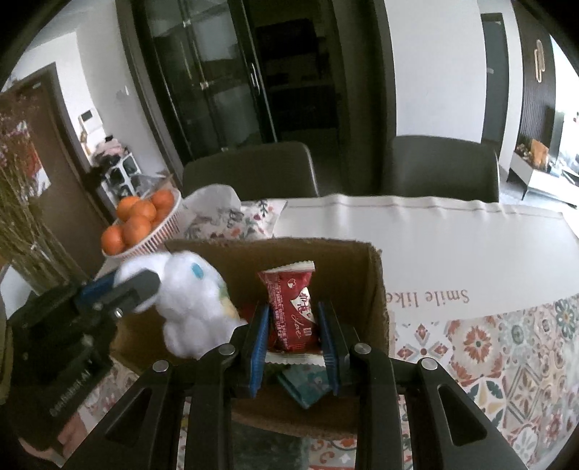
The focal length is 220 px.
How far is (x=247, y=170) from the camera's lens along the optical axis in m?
0.511

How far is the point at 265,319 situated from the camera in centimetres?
10.2

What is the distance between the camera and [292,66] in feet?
3.317

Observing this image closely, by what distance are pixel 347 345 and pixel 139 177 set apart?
6.067 feet

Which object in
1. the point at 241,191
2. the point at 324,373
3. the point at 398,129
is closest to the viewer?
the point at 324,373

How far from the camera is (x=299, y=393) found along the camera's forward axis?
0.637ft

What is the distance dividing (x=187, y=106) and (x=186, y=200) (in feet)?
4.240

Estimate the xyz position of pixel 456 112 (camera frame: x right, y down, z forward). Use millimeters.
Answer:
(924, -767, 820)

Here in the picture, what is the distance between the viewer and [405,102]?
0.880m

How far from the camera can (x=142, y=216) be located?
39.2 centimetres

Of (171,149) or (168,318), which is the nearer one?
(168,318)

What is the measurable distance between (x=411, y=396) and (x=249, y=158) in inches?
21.21

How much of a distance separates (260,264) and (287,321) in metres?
0.115

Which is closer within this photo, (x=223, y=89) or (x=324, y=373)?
(x=324, y=373)

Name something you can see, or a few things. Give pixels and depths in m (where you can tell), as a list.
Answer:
- red snack packet (291,307): 0.111 m
- toy (188,307): 0.141 m
- box (376,289)
- teal packet (304,387): 0.197 m

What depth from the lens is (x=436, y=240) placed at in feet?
1.141

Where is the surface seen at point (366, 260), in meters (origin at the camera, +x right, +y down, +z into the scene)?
(0.063, 0.010, 0.185)

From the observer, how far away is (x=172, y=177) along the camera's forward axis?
149.0 cm
